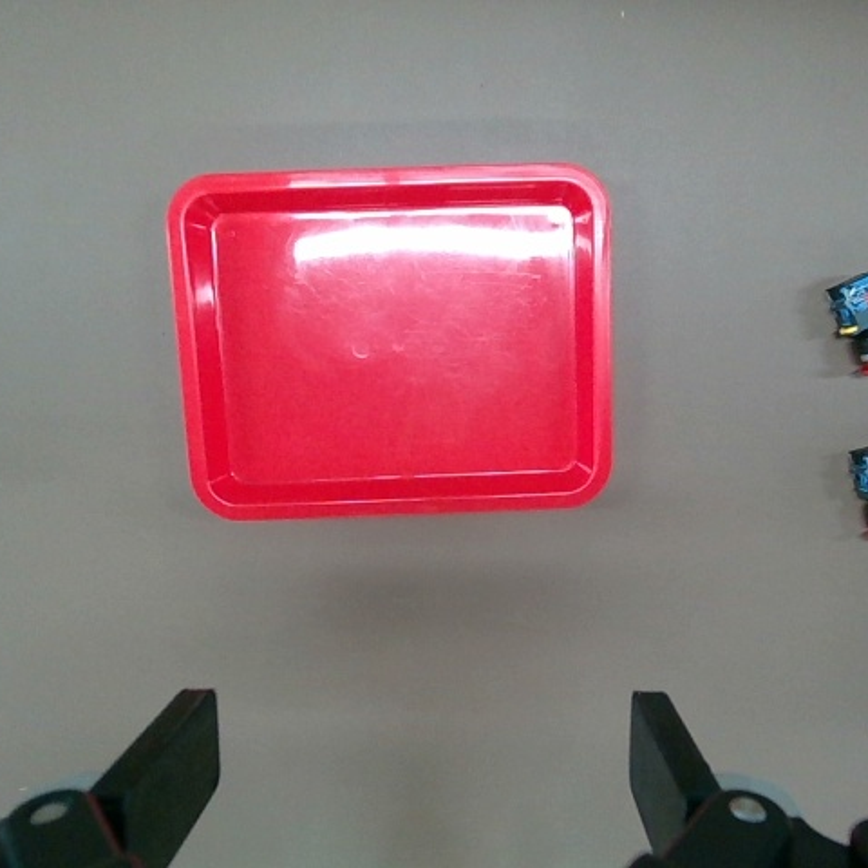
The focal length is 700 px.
[request] Horizontal alignment with the red tray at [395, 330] requires moving which way, left or right?
[reply] left
[request] How much approach distance remains between the fingertips and the red tray? Use millimeters.
[reply] around 406 mm
